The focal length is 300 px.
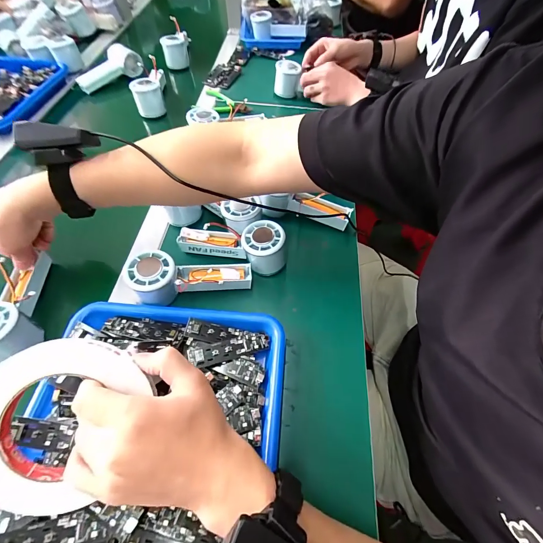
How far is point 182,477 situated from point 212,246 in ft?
0.87

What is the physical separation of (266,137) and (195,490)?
307 millimetres

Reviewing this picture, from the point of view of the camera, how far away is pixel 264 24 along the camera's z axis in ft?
2.47

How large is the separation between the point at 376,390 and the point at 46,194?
1.760 ft

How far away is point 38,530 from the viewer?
263 millimetres

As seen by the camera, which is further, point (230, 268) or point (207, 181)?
point (230, 268)

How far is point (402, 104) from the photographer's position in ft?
0.74

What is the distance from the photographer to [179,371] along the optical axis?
24.9cm

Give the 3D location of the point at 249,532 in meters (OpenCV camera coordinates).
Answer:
(-0.013, 0.162, 0.199)

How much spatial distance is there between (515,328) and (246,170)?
26.3 centimetres

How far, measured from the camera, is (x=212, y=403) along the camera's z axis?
252 mm

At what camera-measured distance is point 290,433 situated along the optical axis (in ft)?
1.09

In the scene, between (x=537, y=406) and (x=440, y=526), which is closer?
(x=537, y=406)

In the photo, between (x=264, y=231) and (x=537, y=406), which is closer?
(x=537, y=406)

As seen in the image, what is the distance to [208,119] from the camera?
518mm

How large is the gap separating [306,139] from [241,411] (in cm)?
27.8

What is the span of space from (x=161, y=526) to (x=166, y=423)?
117mm

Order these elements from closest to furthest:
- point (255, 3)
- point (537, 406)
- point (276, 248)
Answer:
point (537, 406)
point (276, 248)
point (255, 3)

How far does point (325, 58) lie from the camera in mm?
625

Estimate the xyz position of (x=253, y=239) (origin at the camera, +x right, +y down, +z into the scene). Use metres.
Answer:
(-0.023, -0.043, 0.393)

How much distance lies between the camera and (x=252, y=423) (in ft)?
1.05

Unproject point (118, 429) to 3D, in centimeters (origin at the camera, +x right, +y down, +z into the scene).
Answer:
(-10.1, 10.4, 21.2)

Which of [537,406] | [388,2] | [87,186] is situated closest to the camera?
[537,406]
